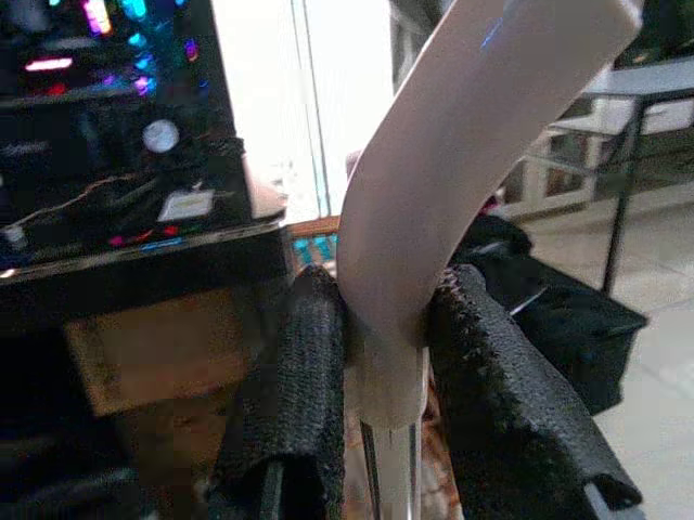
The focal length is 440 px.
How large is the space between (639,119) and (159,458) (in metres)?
1.26

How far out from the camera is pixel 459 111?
0.07m

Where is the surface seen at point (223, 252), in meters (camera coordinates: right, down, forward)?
(-0.127, -0.002, 0.454)

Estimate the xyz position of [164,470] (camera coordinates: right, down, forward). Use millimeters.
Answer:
(-325, 382, 779)

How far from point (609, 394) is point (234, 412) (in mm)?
1170

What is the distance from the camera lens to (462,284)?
0.287 feet

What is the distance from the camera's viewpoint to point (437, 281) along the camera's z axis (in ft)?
0.28

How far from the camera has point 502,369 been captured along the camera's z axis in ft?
0.20

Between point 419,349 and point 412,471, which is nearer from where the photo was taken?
point 419,349

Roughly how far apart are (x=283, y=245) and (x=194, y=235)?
3.57 inches

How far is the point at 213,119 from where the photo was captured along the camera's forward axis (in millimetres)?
865

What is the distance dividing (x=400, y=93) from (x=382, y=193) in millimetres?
17

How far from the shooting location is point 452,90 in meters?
0.07

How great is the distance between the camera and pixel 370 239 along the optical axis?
78 millimetres

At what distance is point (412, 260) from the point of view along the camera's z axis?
78 mm

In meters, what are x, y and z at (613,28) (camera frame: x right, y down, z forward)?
(0.038, -0.033, 0.064)

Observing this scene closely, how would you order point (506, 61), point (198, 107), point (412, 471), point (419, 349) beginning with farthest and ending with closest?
1. point (198, 107)
2. point (412, 471)
3. point (419, 349)
4. point (506, 61)

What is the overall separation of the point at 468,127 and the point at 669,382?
4.385 ft

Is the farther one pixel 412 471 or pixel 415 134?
pixel 412 471

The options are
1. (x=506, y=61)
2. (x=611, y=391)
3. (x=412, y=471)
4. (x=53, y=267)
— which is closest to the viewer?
(x=506, y=61)

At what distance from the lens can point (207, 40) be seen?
34.17 inches

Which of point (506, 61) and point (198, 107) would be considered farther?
point (198, 107)

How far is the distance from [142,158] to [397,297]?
762mm
